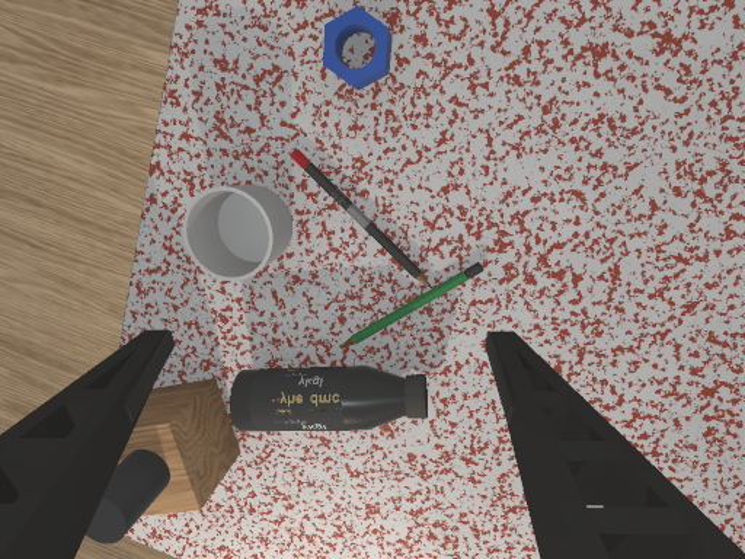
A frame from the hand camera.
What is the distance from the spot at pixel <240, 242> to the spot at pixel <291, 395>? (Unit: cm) Roughly 11.5 cm
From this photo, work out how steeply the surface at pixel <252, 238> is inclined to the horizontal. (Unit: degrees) Roughly 0°
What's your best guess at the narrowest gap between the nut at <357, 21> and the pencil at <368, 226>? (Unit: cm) Roughly 5.3 cm
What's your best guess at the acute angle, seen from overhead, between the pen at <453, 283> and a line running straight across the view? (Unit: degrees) Roughly 34°
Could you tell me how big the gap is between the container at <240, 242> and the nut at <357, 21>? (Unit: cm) Roughly 8.8 cm
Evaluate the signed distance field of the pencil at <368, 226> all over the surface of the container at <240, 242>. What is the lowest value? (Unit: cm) Roughly 2.7 cm
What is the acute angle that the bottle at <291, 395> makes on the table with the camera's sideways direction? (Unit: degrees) Roughly 6°
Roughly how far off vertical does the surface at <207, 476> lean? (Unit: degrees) Roughly 0°
